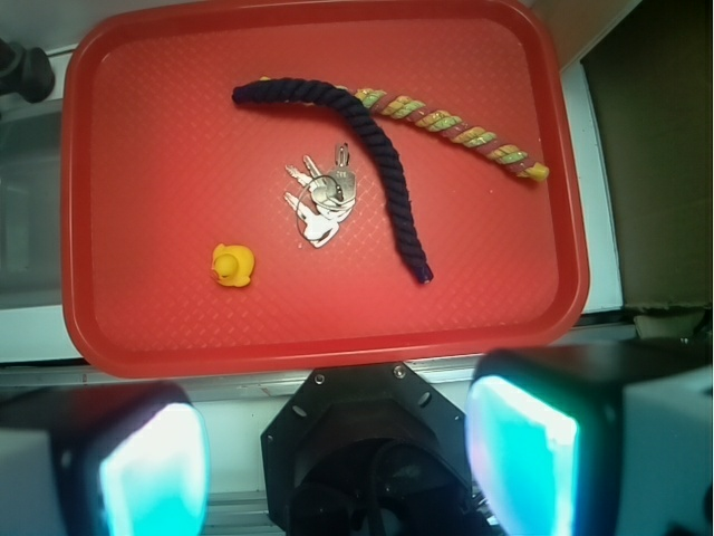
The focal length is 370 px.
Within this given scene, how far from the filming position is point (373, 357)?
10.57 inches

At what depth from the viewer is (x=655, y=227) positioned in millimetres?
259

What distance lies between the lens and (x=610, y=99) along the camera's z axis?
0.942 feet

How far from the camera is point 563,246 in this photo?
11.11 inches

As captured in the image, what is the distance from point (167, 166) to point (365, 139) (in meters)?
0.16

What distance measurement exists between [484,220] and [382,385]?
0.15 metres

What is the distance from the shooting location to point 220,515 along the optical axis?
269mm

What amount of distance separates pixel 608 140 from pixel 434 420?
275 millimetres

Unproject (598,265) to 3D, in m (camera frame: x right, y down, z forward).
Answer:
(0.217, -0.007, 0.297)

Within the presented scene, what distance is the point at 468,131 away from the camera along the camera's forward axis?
0.28 metres

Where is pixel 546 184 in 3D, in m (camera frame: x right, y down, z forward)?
(0.169, -0.072, 0.293)

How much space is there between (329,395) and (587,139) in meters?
0.30

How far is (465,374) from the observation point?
0.28 m

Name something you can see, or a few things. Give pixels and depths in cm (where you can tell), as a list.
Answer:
- red tray (135, 324): 27.5 cm
- yellow rubber duck (232, 267): 26.6 cm
- thinner yellow-pink-green rope (469, 136)
- blue rope (374, 139)

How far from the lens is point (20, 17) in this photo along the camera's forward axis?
0.27 m
